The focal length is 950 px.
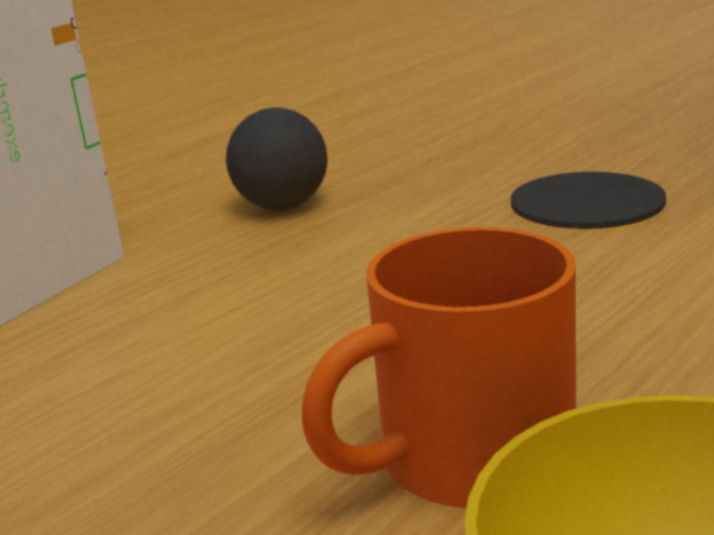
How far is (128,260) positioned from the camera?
573 mm

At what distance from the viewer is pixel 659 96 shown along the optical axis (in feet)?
2.651

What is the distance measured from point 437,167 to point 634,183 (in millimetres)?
145

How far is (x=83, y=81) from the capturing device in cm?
53.1

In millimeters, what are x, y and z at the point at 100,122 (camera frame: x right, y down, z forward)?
(-246, -139, 912)

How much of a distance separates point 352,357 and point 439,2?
1198 millimetres

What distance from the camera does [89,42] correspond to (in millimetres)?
1379

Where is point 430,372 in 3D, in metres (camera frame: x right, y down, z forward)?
(0.024, 0.034, 0.311)

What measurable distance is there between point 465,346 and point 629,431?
5.7 cm

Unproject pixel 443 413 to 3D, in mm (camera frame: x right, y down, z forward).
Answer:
(29, 48, 315)

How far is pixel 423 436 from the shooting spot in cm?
32.4

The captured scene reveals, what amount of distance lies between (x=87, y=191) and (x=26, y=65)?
0.081m

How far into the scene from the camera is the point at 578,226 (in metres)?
0.552

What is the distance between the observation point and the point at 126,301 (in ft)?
1.695

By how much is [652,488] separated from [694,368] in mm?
116

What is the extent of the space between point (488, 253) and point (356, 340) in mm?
81

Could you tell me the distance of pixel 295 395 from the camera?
0.409 m

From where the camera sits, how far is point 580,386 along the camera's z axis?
0.394 meters
